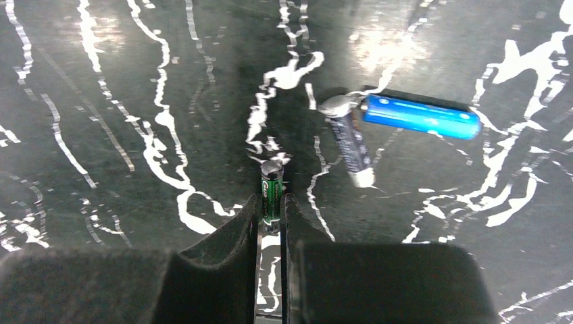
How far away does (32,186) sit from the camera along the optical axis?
16.1 cm

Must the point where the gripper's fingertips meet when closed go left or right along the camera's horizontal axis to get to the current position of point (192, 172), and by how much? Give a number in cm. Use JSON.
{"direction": "left", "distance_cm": 3.9}

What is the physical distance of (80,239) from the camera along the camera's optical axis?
0.190 m

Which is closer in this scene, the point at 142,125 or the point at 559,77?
the point at 559,77

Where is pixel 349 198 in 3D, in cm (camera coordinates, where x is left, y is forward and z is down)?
(-3.2, 14.8, 1.7)

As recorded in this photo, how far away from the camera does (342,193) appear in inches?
5.77

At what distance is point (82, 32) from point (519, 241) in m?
0.229

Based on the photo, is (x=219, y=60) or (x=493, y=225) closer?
(x=219, y=60)

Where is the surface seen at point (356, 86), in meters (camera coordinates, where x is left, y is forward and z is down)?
(-0.026, 0.111, -0.030)

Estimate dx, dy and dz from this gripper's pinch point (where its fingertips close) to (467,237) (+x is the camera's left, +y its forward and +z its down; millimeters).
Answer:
(-108, 12, 23)

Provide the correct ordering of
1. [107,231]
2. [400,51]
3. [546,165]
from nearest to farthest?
[400,51]
[546,165]
[107,231]

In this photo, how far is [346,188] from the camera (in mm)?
144

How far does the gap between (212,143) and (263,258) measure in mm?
90

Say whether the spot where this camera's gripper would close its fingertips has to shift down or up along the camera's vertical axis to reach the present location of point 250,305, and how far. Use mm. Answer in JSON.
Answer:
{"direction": "down", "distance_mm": 22}

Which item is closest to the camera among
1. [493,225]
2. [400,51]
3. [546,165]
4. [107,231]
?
[400,51]

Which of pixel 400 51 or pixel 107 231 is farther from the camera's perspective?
pixel 107 231

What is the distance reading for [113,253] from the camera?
0.033m

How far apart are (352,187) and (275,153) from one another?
42 mm

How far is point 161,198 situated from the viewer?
0.159m

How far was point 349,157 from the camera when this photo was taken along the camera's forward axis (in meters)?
0.122

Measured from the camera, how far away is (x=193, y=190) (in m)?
0.153

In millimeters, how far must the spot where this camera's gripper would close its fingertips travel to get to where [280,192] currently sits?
10

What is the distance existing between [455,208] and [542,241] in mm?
59

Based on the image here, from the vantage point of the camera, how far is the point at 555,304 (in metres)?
0.196

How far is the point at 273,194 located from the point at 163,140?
5.7 cm

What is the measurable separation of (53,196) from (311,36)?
6.60 inches

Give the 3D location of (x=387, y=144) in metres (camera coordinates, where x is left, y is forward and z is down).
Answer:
(-0.043, 0.126, -0.009)
